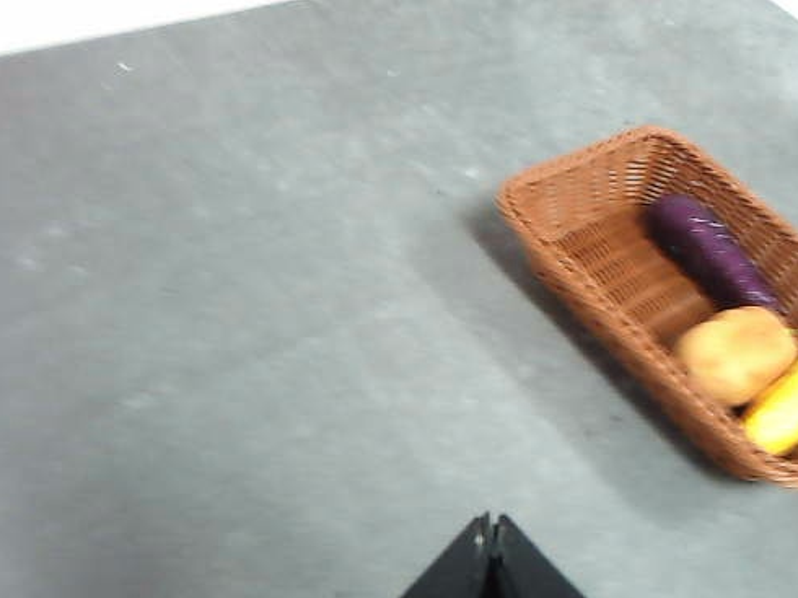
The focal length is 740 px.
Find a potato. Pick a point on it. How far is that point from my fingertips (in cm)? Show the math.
Where the fingertips would meet: pixel (490, 540), depth ≈ 13.3 cm
Potato: pixel (738, 356), depth ≈ 48.8 cm
Ahead = object depth − fingertip depth = 48.8 − 13.3 = 35.5 cm
Right of the fingertips ≈ 16.3 cm
Down from the fingertips ≈ -5.0 cm
Total distance = √(ahead² + right² + down²) = √(35.5² + 16.3² + (-5.0)²) = 39.4 cm
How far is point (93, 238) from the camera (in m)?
0.517
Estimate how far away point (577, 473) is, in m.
0.477
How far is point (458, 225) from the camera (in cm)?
59.4
